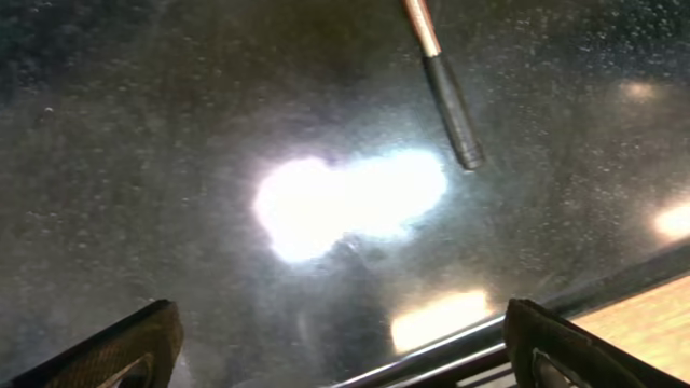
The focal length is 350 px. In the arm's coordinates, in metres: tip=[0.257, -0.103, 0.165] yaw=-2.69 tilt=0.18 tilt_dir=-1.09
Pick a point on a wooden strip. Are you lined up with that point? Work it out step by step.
Wooden strip: pixel (647, 324)
Where the gripper would land: (347, 170)
Error right in the picture ≈ 0.251 m
Error up in the picture ≈ -0.123 m
Picture right, in the arm's axes = (cos(yaw), sin(yaw)) = (cos(-2.69), sin(-2.69)) = (-0.900, -0.436)
Picture up, in the arm's axes = (-sin(yaw), cos(yaw)) = (0.436, -0.900)
Move = error right × picture right + error up × picture up = 0.251 × (-0.900, -0.436) + (-0.123) × (0.436, -0.900) = (-0.280, 0.001) m
Target = tip + move = (0.257, -0.103) + (-0.280, 0.001) = (-0.023, -0.102) m
Length of the move = √((-0.280)² + 0.001²) = 0.280 m
Lined up (within 0.02 m)? 0.280 ≥ 0.02, so no
